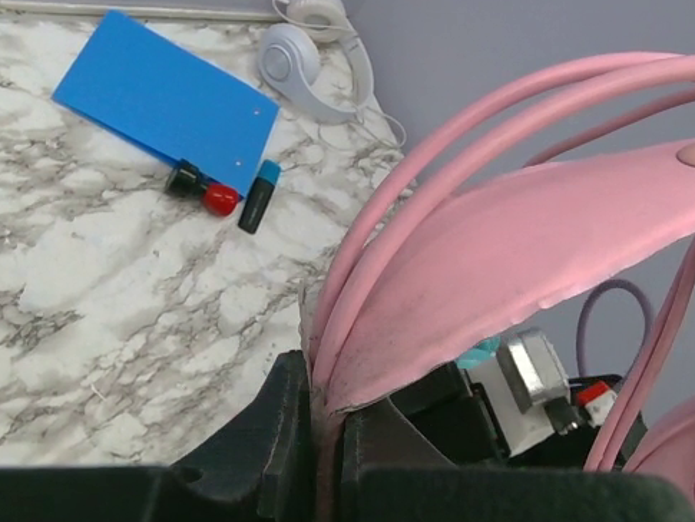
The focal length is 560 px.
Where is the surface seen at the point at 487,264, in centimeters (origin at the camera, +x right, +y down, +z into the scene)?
(2.7, 0.1, 10.9)

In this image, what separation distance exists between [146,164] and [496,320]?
0.612 meters

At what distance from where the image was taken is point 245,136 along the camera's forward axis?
719 mm

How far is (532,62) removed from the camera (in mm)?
780

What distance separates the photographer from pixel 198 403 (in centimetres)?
57.8

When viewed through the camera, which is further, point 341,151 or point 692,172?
point 341,151

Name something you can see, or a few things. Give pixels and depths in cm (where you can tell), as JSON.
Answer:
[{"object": "pink cable", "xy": [542, 108]}, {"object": "blue card", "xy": [166, 95], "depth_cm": 68.0}]

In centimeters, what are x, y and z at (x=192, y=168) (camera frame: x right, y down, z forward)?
(-17.2, -10.2, 63.3)

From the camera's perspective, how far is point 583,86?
0.367 ft

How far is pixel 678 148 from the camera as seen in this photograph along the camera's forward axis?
0.112 meters

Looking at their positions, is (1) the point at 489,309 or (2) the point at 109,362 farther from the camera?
(2) the point at 109,362

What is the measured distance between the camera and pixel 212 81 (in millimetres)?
725

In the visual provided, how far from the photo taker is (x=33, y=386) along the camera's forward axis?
0.496m

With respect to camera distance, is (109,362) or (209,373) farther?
(209,373)

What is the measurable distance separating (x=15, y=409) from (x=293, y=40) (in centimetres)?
54.3

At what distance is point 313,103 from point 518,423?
0.584 meters

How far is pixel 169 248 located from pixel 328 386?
549 millimetres

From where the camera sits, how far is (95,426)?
0.513 m
